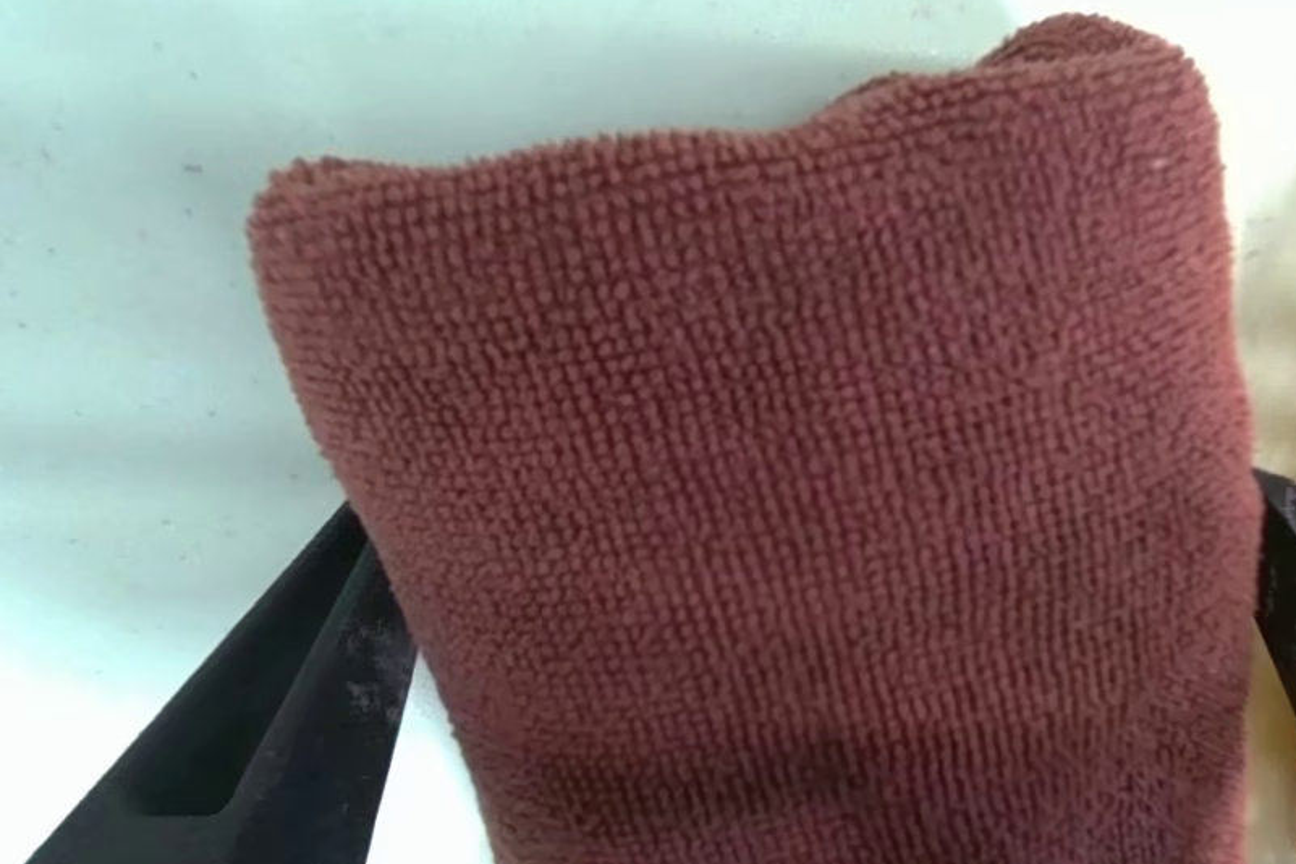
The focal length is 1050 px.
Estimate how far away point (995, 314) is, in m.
0.08
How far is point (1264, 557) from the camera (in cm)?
11.2
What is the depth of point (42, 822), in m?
0.14
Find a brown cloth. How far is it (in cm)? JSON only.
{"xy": [775, 402], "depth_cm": 7.5}
